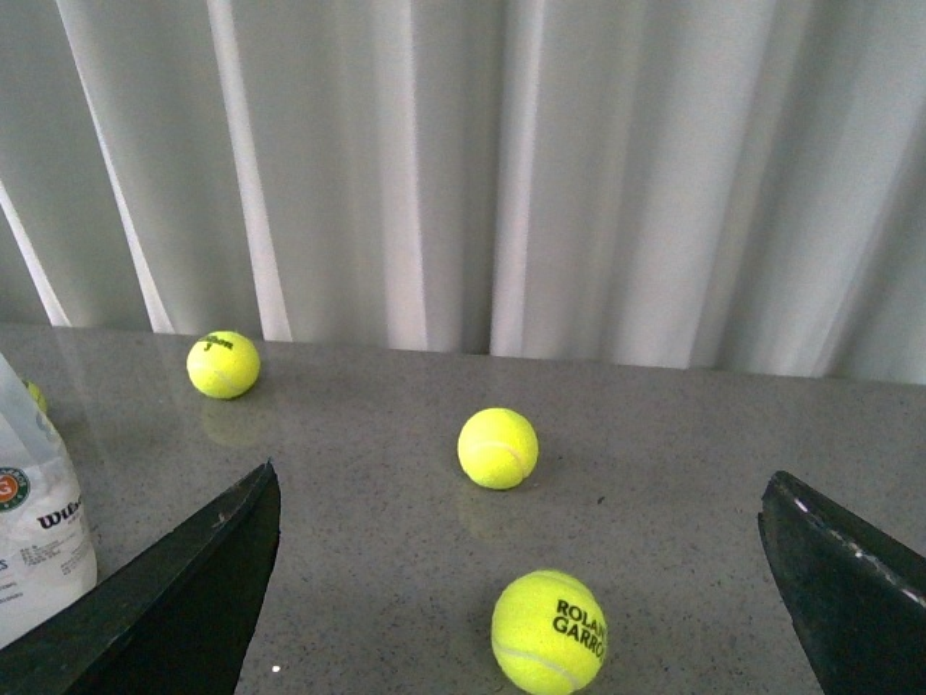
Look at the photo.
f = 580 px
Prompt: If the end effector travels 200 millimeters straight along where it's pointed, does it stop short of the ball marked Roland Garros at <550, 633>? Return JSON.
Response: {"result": false}

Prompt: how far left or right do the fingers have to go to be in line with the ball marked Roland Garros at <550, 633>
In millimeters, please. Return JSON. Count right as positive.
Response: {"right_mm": 39}

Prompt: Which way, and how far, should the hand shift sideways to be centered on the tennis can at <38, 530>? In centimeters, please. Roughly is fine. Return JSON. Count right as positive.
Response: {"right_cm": -24}

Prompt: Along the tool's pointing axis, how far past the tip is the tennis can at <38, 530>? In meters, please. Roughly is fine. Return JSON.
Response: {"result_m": 0.14}

